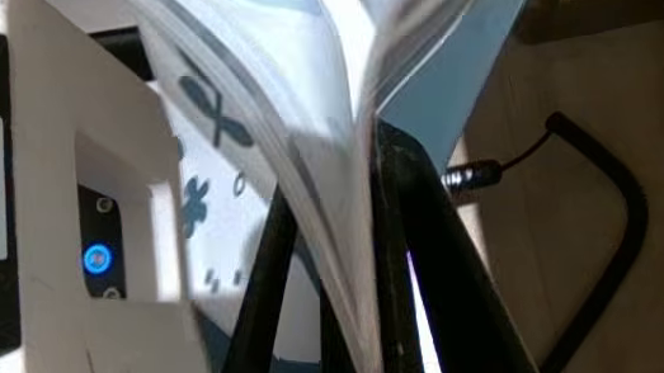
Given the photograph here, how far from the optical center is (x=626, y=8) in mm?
972

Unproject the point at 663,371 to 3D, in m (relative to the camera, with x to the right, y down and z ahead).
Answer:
(0.349, 0.195, 0.891)

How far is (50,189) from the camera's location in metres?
0.255

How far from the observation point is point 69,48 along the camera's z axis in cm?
29.1

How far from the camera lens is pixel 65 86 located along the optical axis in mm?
280

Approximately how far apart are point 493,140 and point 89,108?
721 mm

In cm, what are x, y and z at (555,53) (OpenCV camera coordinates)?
(26.2, -15.9, 98.5)

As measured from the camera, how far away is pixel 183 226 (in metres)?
0.438

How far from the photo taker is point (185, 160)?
445 millimetres

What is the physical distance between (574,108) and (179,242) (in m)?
0.656

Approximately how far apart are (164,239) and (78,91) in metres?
0.145

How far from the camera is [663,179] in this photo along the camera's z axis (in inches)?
36.76

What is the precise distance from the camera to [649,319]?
2.966 feet

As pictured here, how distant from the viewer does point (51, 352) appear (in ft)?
0.793

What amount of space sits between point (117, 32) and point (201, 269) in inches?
5.93

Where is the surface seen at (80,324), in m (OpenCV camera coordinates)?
(-0.084, 0.045, 0.268)

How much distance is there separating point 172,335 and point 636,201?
0.673 metres
